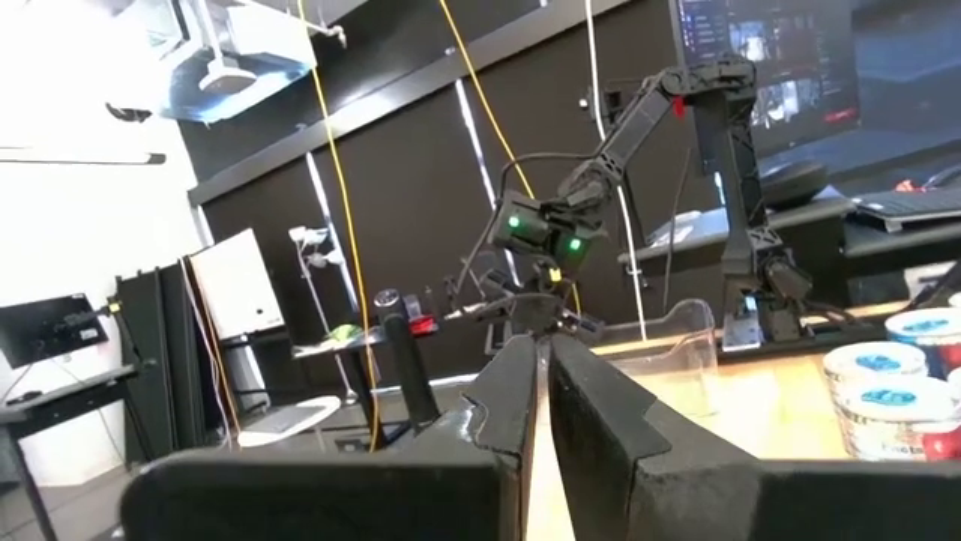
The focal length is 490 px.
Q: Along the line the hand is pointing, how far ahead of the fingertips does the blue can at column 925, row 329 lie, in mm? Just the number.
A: 200
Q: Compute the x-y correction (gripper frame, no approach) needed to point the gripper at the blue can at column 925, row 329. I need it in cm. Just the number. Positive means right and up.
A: +28.9, -9.0
